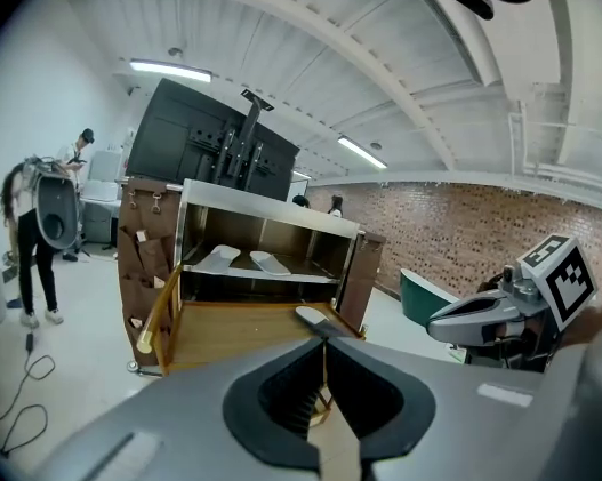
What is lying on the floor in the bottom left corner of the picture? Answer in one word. Cable
Please report the distance between the lens and the slipper at 322,322. Measure in meters. Answer in a sentence. It's roughly 0.6 metres from the lens.
Who's closer to the camera, the surface at 295,160 or the surface at 398,113? Answer in a sentence. It's the surface at 295,160.
What distance separates the surface at 472,208 from the slipper at 322,322? Measure in meters. Tell me briefly. Roughly 3.4 metres in a straight line.
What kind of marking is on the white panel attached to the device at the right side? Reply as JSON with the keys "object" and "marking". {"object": "white panel", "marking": "black and white square marker pattern"}
How far back from the surface at 261,186 is the surface at 472,208 along the optical axis? Measure in meters. Tell me briefly. About 0.8 metres.
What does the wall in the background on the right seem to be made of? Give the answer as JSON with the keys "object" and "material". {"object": "wall", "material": "brick"}
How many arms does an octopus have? An octopus has eight arms.
